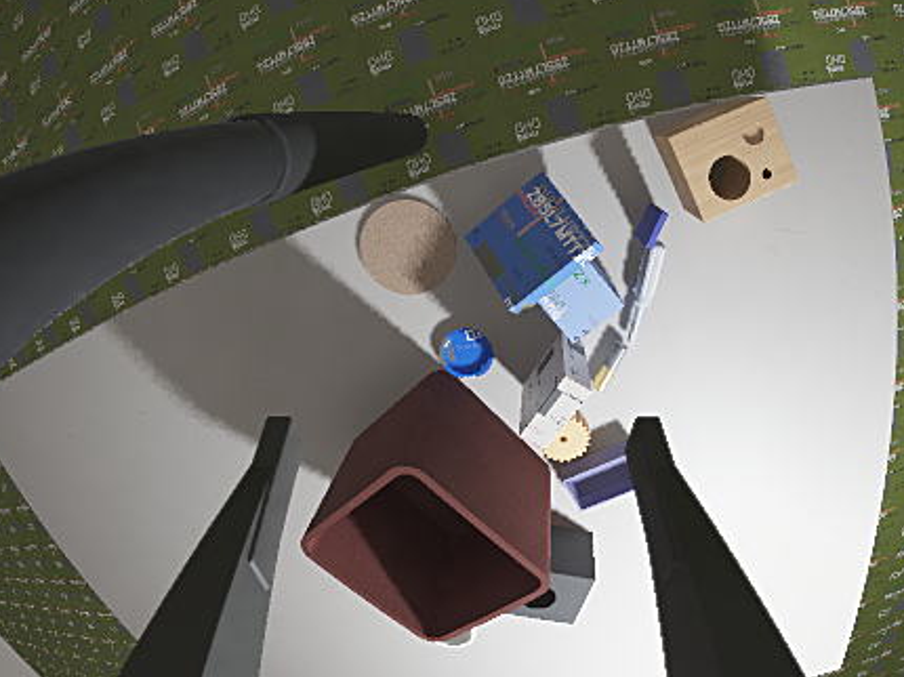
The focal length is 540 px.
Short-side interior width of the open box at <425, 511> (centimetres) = 14.4
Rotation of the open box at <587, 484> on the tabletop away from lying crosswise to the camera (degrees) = 32
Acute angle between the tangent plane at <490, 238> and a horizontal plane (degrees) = 40
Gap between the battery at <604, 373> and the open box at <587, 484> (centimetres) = 6.9
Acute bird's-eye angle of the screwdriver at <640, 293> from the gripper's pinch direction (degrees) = 82
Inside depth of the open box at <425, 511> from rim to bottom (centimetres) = 15.4
